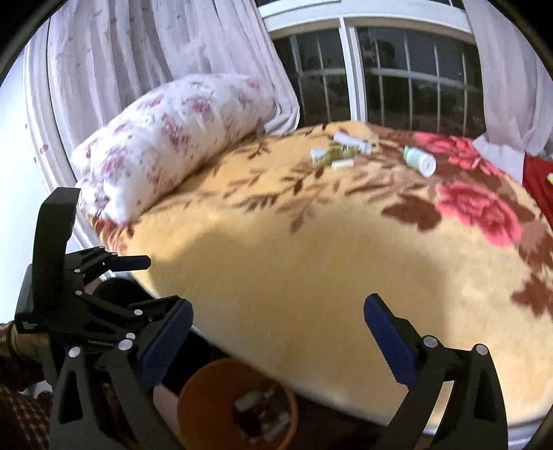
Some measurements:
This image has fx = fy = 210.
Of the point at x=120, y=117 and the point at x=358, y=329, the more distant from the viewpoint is the point at x=120, y=117.
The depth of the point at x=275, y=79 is 23in.
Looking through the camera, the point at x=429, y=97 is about 18in away.
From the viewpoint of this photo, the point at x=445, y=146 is 17in away.
